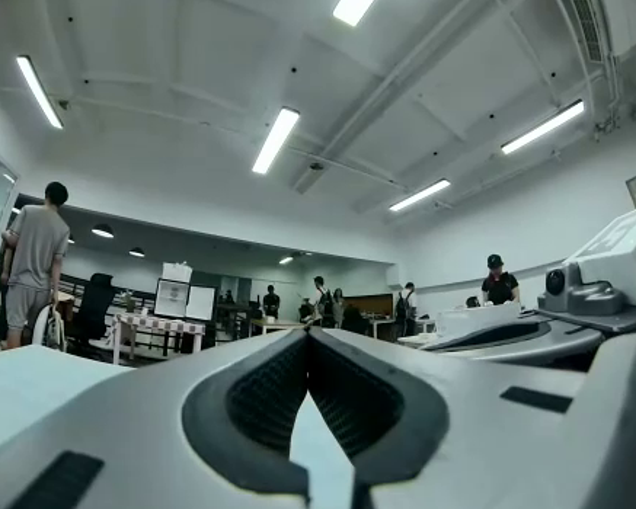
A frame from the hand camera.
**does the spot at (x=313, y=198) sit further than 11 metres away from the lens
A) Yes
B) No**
B

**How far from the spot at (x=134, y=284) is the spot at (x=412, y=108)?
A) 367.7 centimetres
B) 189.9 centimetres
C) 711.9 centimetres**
C

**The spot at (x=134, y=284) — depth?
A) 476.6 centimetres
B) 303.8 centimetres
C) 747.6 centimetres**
A

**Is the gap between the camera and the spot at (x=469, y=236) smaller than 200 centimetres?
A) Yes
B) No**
B

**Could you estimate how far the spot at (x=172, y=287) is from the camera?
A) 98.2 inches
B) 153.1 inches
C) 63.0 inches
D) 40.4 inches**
A

